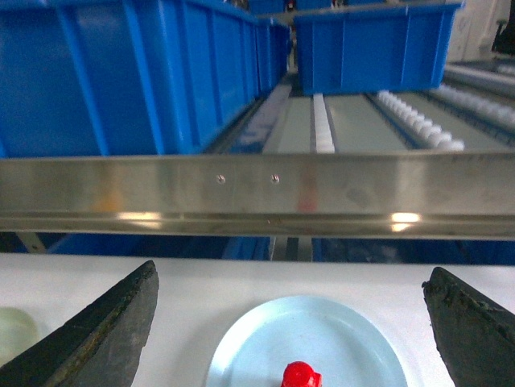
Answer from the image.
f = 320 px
(1) The blue plate within 18 centimeters of the fingers' ends?
Solution: No.
(2) The roller shelves - right of the hand or not?
Solution: Yes.
(3) So how far away from us is the roller shelves in this picture?
Solution: 33.5 centimeters.
